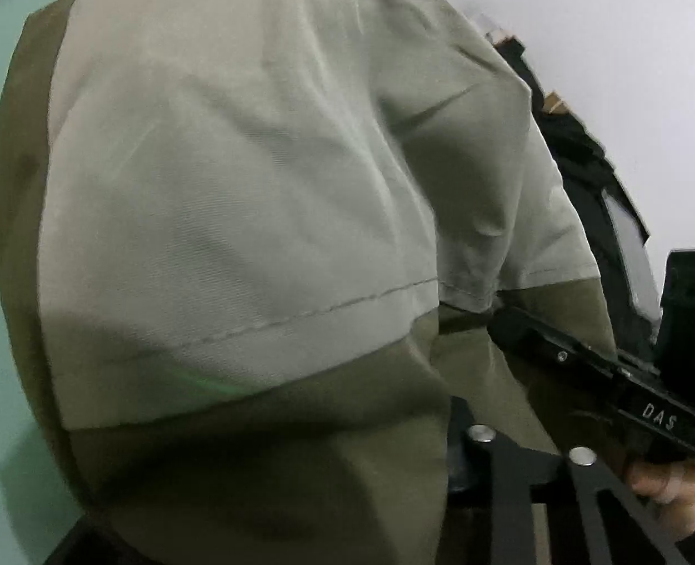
depth of point [595, 169] ... 45.9 cm
depth of point [570, 390] ... 13.1 cm
depth of point [581, 213] ... 43.6 cm
